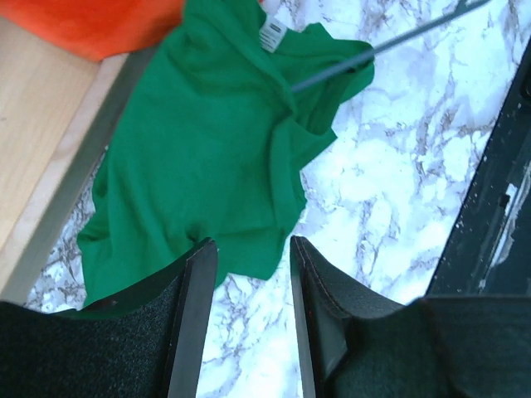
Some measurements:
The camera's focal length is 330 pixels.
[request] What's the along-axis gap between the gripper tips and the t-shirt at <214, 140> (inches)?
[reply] around 5.2 in
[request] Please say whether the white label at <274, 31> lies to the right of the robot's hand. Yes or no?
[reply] yes
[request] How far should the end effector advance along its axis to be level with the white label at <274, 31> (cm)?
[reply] around 24.6 cm
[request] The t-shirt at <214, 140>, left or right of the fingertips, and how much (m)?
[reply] left by 0.037 m
